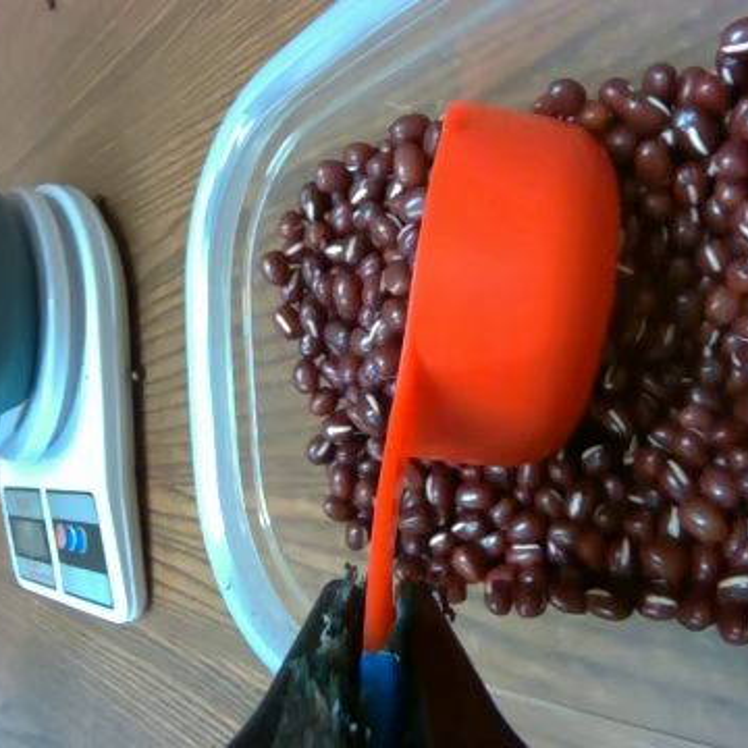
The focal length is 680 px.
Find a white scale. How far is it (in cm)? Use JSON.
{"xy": [65, 435], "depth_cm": 32.5}
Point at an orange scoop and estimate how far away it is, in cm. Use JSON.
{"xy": [522, 210], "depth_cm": 9.5}
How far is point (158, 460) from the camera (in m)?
0.309
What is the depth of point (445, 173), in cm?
9.6
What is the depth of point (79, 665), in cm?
37.5
